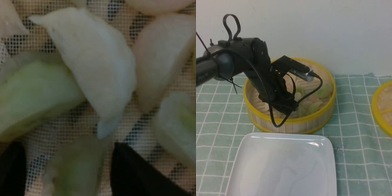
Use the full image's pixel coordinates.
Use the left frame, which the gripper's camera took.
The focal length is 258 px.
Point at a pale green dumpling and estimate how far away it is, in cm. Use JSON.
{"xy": [77, 169], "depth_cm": 10.4}
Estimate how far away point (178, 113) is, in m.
0.108
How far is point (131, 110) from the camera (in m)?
0.116
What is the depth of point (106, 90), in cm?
9.7
